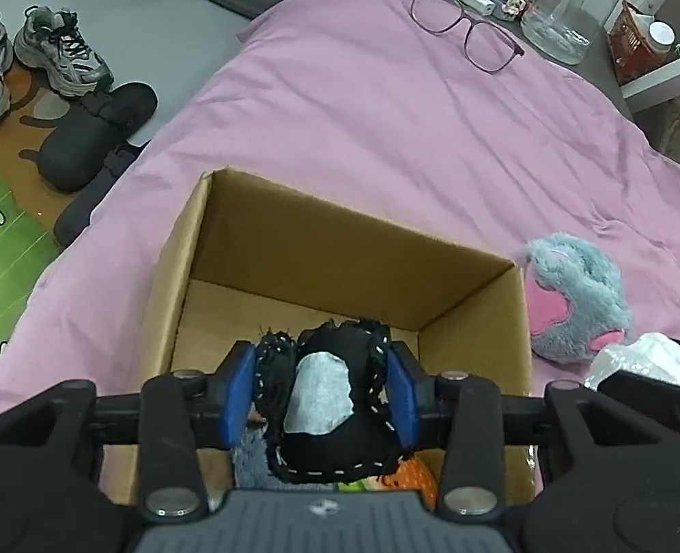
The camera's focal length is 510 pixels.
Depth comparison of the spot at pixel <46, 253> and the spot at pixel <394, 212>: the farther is the spot at pixel <46, 253>.
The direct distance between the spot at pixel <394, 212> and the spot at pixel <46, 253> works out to 24 inches.
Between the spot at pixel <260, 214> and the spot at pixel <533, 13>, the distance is 27 inches.
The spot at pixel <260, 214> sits 9 inches from the camera.
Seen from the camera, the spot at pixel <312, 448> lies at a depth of 5 inches.
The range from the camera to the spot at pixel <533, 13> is 27 inches.
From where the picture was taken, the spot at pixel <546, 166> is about 18 inches away.
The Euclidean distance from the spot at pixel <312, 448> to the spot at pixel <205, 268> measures 6 inches.
